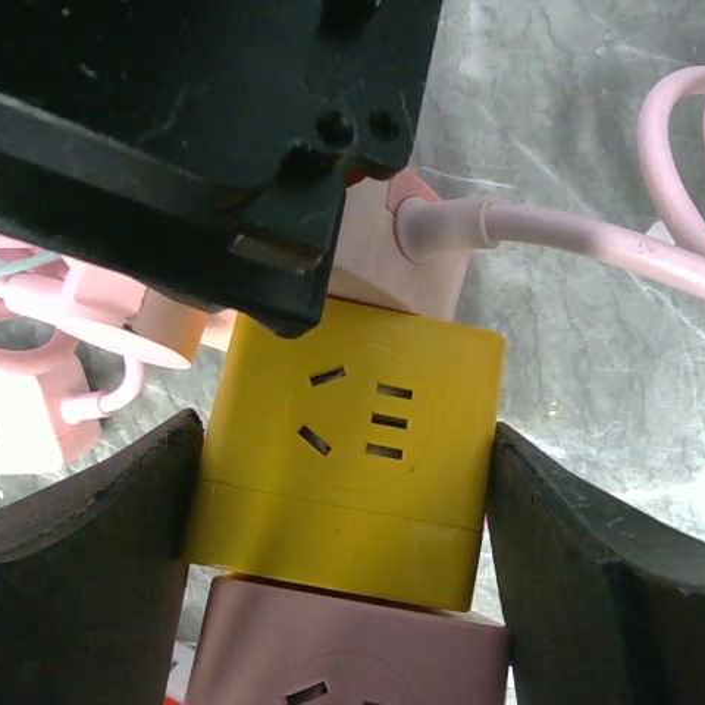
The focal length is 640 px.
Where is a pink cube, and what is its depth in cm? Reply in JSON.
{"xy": [298, 646], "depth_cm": 11.3}
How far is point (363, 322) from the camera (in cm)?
12.7
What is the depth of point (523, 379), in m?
0.222
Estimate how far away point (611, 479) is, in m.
0.221
